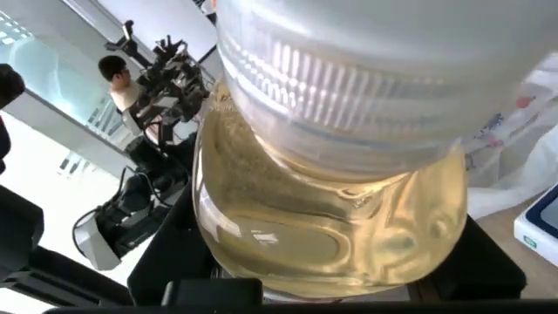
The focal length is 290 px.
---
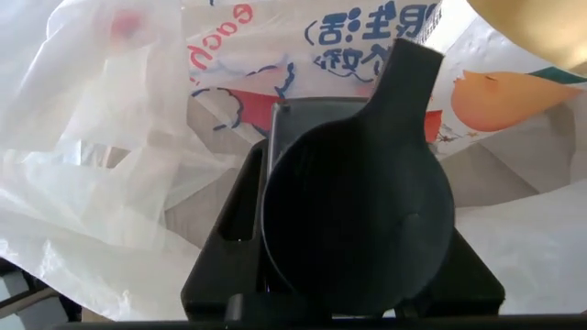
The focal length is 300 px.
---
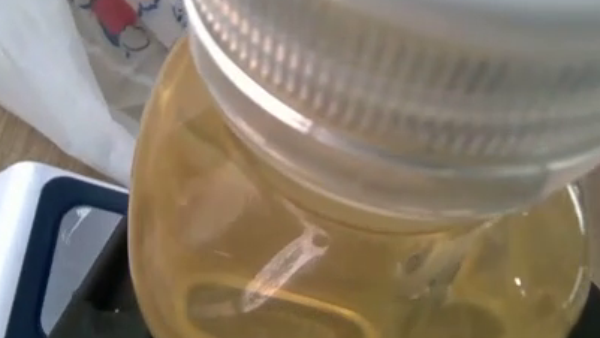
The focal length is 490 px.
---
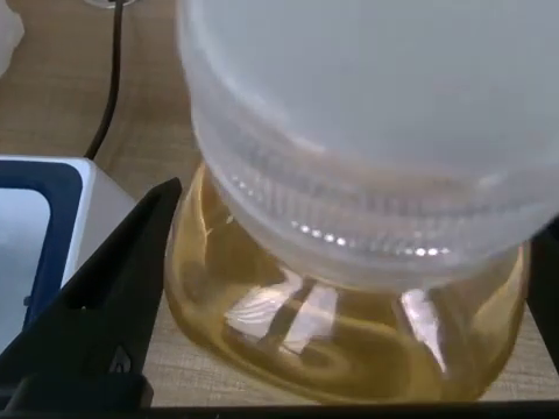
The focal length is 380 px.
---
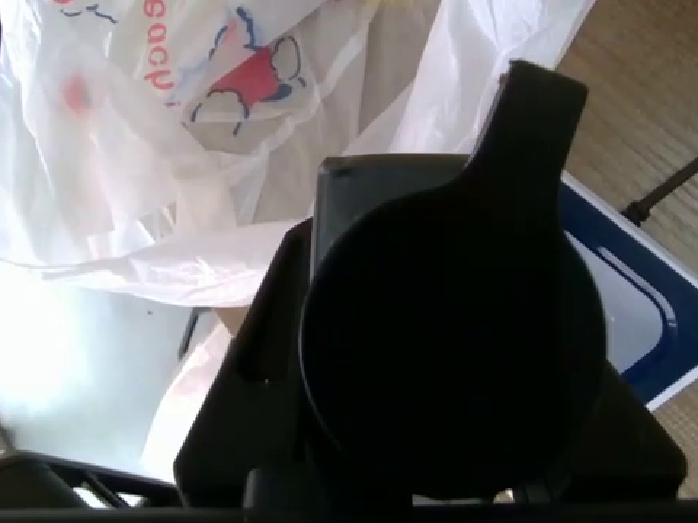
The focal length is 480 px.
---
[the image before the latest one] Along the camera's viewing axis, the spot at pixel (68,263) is 150 mm out.
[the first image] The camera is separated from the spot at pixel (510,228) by 447 mm.
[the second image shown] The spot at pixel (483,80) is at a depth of 113 mm.
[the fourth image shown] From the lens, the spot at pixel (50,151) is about 240 mm away.
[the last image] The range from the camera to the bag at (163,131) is 267 mm.
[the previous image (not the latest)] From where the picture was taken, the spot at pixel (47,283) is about 147 mm away.
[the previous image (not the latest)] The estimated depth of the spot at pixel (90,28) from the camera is 286 mm.
